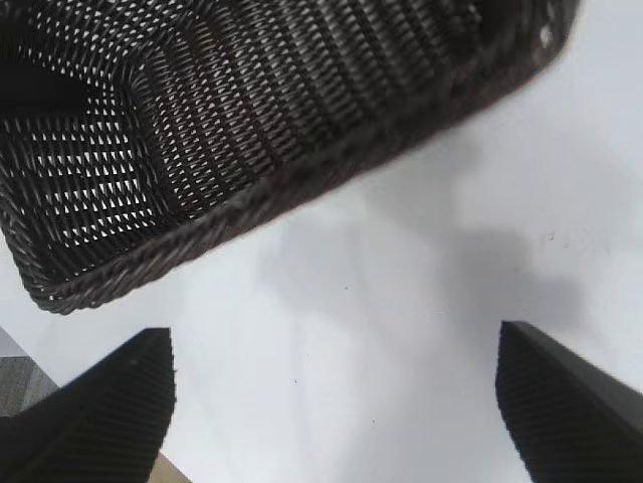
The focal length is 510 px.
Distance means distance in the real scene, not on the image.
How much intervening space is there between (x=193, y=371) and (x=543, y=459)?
0.290m

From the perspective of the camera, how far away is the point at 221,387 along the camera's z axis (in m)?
0.340

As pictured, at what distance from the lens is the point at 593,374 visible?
9.2cm

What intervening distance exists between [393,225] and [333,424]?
11.6cm

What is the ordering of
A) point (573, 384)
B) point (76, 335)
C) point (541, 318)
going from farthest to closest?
point (76, 335) → point (541, 318) → point (573, 384)

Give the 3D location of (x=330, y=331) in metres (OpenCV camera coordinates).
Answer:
(0.003, 0.059, 0.302)

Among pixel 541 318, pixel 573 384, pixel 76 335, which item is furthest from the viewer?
pixel 76 335

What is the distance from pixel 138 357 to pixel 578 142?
0.221 m

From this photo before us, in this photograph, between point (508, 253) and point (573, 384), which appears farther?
point (508, 253)

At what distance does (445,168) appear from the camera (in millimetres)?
283

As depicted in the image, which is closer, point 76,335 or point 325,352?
point 325,352

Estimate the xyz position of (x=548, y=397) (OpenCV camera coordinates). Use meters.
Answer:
(0.041, 0.031, 0.096)

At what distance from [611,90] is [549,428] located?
0.199m

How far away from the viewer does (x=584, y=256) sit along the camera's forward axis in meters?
0.235

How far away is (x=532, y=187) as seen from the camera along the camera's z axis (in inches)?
10.02

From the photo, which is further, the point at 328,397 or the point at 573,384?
the point at 328,397

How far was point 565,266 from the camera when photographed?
24.0cm

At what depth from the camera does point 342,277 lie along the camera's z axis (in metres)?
0.304

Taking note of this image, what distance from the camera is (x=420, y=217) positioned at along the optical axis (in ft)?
0.935

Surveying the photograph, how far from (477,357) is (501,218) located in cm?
7.0

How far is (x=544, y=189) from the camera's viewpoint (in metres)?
0.251

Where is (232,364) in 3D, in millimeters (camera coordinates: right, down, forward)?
(-60, 87, 337)

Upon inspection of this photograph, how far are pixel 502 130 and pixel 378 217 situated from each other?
0.081 metres
